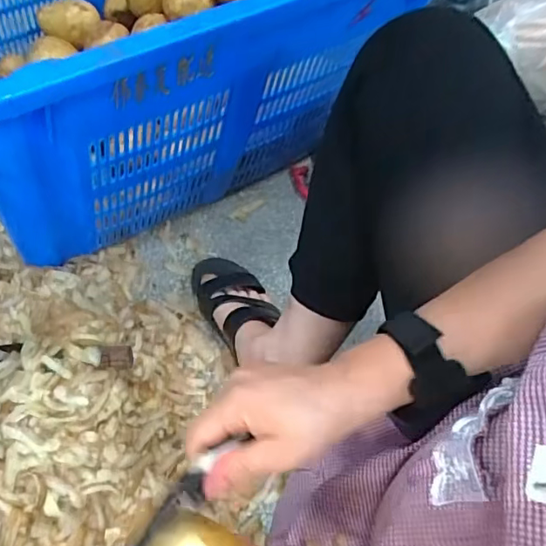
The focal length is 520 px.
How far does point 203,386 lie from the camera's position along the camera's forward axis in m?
0.663

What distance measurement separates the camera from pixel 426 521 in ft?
1.055

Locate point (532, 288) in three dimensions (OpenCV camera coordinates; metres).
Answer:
(0.157, 0.010, 0.370)

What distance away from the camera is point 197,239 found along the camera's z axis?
0.762 metres

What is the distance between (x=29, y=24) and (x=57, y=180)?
0.419 meters

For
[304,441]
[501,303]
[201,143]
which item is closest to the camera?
[304,441]

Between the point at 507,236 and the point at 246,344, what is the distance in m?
0.286

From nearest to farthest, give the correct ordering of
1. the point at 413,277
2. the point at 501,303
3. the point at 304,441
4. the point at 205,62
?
the point at 304,441 < the point at 501,303 < the point at 205,62 < the point at 413,277

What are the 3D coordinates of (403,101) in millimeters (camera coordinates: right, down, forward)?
(106, -148, 489)

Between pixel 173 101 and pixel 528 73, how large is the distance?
0.580 meters

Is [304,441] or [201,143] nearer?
[304,441]

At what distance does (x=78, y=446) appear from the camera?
54.6cm

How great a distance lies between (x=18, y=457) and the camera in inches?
20.34

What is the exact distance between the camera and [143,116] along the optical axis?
1.696 feet

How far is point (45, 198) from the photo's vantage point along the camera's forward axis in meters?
0.540

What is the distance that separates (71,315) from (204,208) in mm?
267

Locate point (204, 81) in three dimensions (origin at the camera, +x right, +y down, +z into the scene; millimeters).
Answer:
(-73, -194, 531)

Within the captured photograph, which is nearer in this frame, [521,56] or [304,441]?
[304,441]

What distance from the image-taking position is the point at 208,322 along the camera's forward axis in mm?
695

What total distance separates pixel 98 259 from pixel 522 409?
565mm

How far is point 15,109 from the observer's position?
15.16 inches

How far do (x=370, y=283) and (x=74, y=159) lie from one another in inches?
12.82
